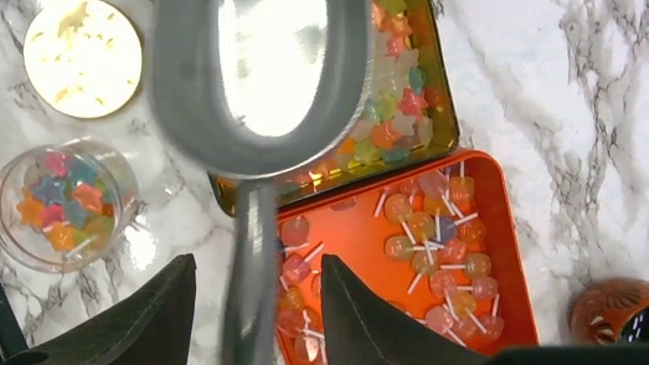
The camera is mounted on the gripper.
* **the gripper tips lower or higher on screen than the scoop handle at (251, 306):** higher
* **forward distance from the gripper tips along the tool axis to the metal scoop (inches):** 3.5
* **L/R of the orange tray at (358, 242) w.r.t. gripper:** right
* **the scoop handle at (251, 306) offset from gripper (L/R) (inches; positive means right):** -0.1
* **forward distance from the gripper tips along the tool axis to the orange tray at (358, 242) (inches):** 5.7
